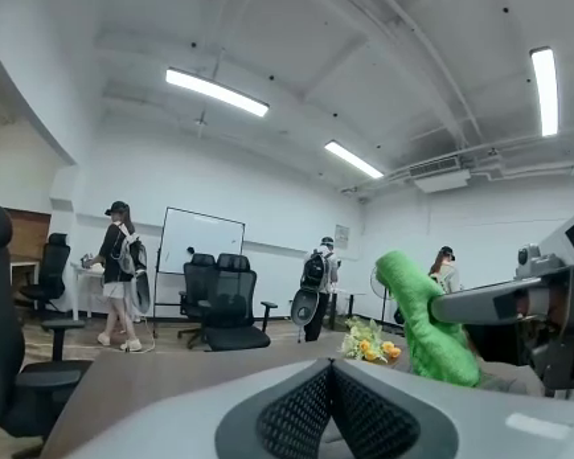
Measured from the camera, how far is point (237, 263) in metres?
2.003

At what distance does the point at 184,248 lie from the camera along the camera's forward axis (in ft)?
9.084

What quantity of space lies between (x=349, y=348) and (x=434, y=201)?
12.887 feet

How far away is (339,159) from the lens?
12.291 ft

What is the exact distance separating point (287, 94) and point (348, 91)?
0.805m

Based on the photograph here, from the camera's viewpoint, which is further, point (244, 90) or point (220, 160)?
point (220, 160)

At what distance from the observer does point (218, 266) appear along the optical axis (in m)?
1.914

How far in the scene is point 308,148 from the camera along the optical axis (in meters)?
3.607

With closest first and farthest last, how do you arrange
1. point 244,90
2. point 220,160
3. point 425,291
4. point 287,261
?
point 425,291 < point 244,90 < point 220,160 < point 287,261

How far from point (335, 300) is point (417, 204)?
2640 mm

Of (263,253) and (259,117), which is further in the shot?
(263,253)

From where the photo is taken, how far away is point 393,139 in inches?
117.80

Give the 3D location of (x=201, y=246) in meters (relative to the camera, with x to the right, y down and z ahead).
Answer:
(-1.245, 0.224, 2.889)

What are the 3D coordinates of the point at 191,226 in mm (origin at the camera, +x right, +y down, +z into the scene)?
(-1379, -64, 2858)

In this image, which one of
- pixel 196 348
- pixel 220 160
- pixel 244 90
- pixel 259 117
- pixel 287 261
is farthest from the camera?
pixel 287 261

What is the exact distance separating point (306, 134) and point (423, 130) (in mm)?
1886

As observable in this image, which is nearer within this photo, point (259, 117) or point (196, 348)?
point (196, 348)

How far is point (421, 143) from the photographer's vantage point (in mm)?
2858

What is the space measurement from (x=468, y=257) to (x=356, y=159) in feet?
8.212

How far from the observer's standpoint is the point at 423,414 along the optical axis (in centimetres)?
3.9

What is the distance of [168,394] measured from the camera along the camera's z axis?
314mm

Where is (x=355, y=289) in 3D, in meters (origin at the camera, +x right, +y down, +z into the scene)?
(1.624, 1.421, 4.453)

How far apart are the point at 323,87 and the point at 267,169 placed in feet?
5.874
